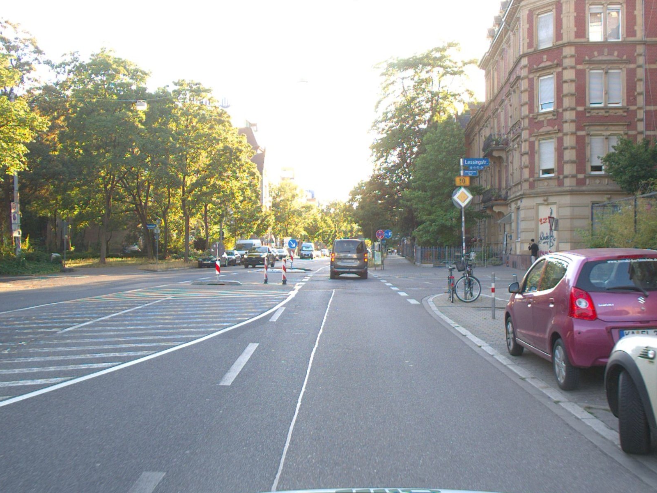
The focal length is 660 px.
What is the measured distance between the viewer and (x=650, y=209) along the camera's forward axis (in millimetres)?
15821

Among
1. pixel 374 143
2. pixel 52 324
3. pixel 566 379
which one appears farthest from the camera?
pixel 374 143

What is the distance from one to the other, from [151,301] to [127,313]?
133 inches

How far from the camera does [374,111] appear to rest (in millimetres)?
59067

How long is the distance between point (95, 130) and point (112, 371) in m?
38.8

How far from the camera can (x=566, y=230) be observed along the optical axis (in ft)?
120

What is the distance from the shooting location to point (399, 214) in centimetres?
6037

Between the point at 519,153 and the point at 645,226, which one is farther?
the point at 519,153

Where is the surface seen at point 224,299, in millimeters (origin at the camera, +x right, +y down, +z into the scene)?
(-2900, 1419, 18743)

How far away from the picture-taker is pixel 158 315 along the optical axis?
46.9 ft

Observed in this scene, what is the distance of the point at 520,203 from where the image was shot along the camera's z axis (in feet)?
132

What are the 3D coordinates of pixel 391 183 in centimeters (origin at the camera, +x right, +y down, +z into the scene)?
(552, -521, 5736)

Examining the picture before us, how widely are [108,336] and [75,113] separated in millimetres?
42708

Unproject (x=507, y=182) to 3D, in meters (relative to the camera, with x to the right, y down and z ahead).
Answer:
(12.30, -4.21, 45.08)

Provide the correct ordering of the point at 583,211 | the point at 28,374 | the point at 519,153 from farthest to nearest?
the point at 519,153, the point at 583,211, the point at 28,374

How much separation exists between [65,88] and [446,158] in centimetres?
2779

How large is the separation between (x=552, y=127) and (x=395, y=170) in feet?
75.0

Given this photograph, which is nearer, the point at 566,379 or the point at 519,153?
the point at 566,379

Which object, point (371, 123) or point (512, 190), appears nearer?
point (512, 190)

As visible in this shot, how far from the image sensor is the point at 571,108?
3647 cm

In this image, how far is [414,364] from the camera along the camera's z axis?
8.68 meters

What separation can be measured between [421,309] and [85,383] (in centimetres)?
1003

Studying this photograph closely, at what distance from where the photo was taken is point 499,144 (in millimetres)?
45640
